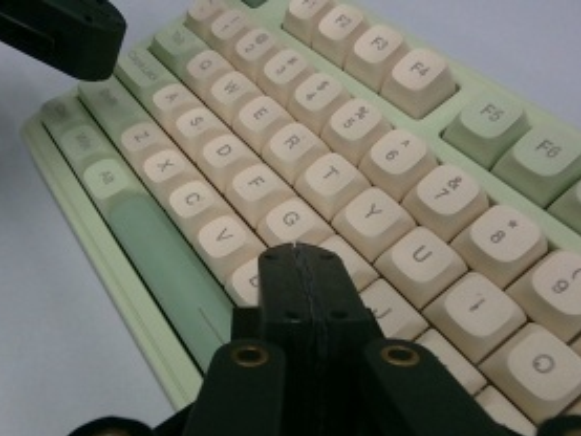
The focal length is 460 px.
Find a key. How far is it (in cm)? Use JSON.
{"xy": [535, 367], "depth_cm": 10.4}
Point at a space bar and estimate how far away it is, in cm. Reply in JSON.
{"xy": [191, 298], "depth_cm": 13.2}
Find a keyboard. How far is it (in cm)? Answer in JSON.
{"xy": [282, 126], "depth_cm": 15.6}
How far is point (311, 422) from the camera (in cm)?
7.4
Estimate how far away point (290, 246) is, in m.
0.128
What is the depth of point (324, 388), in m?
0.074
